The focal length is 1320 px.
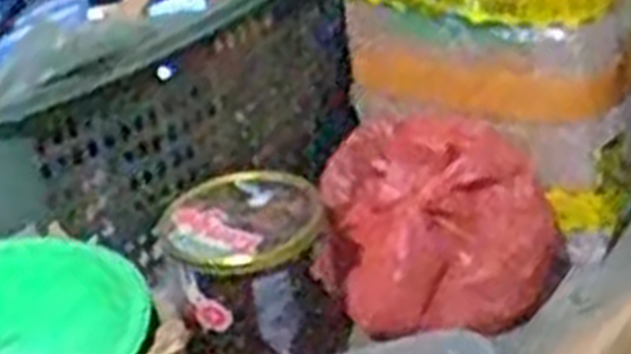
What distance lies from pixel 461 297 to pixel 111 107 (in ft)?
1.20

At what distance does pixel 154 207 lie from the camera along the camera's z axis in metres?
1.22

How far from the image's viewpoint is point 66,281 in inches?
41.98

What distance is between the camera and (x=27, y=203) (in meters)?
1.16

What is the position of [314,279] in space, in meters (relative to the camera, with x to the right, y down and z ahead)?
(-0.001, 0.092, 1.188)

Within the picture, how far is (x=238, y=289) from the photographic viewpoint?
1.16 m

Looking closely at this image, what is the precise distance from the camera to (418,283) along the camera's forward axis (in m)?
1.19

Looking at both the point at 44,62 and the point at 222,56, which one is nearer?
the point at 44,62

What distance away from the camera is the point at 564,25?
117.2 centimetres

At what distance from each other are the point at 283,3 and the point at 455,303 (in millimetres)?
326

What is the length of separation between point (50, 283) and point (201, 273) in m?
0.14

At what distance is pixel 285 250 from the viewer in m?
1.17

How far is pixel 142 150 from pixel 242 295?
16.4 cm

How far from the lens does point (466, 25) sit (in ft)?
3.99

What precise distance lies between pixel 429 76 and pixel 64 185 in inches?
14.17

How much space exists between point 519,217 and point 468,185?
6.3 cm

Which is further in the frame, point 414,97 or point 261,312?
point 414,97

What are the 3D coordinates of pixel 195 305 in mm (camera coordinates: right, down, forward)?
(-104, 113, 1166)

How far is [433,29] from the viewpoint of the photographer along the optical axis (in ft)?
4.07

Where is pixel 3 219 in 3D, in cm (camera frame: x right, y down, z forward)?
(-27.0, 3.7, 116.2)

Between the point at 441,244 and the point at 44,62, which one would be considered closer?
the point at 44,62
